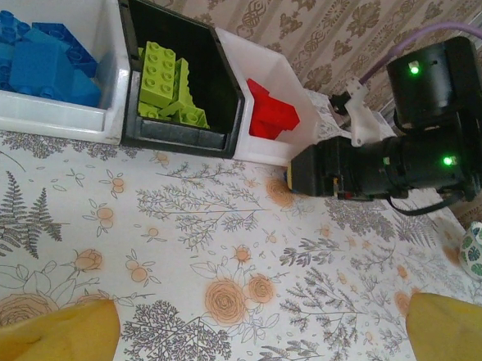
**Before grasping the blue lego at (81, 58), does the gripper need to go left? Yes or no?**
Yes

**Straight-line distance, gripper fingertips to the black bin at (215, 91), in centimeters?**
33.2 centimeters from the fingertips.

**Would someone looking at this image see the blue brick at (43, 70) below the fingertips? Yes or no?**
No.

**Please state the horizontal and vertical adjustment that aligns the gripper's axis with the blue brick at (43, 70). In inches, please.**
It's 6.9 inches left and 2.0 inches up in the gripper's frame.

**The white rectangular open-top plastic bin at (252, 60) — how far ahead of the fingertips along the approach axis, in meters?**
Roughly 0.424 meters.

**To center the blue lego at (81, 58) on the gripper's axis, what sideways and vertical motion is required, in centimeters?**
The sideways and vertical offset from the gripper's axis to the blue lego at (81, 58) is 18.4 centimeters left and 5.7 centimeters up.

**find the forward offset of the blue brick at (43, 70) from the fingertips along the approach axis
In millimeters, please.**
Around 205 millimeters to go.

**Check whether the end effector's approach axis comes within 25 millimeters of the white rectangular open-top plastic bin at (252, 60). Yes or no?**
No

